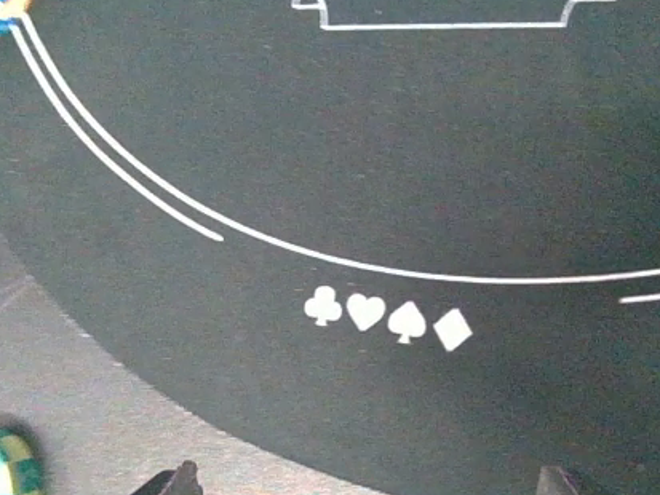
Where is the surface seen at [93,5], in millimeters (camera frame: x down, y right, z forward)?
(-74, -72, 198)

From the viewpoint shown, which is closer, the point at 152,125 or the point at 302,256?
the point at 302,256

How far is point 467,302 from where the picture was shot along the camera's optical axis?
136mm

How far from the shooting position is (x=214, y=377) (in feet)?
0.535

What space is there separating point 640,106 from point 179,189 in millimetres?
116

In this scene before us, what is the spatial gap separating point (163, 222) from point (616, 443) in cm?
12.6

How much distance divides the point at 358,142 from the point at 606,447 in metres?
0.087

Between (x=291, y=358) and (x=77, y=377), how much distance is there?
75mm

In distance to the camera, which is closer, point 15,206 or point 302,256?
point 302,256

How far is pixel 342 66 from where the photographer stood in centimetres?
15.7

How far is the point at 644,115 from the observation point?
0.125 meters

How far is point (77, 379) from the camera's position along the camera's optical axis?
0.187m

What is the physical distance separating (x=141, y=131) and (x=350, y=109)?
0.216ft

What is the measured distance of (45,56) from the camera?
8.08 inches

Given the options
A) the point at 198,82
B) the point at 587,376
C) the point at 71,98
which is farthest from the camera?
the point at 71,98

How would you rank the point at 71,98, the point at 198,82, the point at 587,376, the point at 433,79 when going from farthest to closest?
the point at 71,98, the point at 198,82, the point at 433,79, the point at 587,376

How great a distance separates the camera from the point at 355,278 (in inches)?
5.85

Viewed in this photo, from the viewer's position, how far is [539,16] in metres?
0.137

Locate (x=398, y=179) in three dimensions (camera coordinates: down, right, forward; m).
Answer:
(-0.016, 0.016, 0.147)

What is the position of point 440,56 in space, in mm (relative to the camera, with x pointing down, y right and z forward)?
(-44, 25, 146)

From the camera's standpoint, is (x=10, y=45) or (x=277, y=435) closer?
(x=277, y=435)

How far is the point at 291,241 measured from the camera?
0.517 ft

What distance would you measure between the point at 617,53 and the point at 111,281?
143 mm
